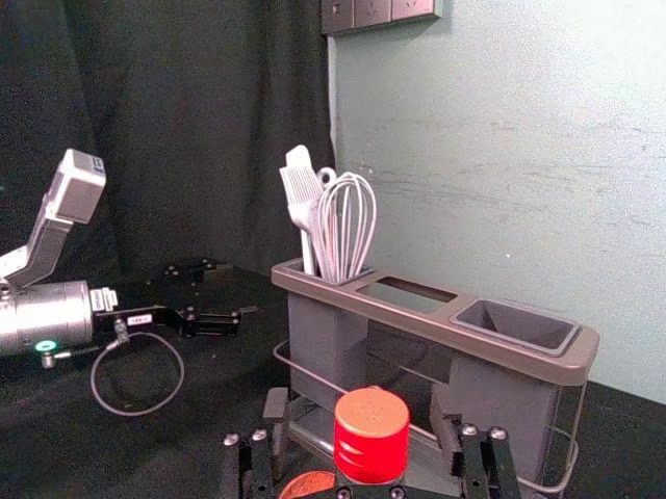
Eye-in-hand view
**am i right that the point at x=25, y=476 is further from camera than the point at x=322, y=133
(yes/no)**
No.

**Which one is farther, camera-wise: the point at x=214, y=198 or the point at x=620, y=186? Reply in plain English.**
Depth comparison of the point at x=214, y=198 and the point at x=620, y=186: the farther is the point at x=214, y=198.

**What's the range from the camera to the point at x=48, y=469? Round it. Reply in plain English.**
The depth of the point at x=48, y=469 is 34 centimeters.

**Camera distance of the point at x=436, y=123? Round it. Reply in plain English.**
The camera sees the point at x=436, y=123 at a depth of 80 centimeters.

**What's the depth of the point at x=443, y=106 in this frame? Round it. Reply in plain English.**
Along the camera's viewing axis, the point at x=443, y=106 is 78 centimeters out.

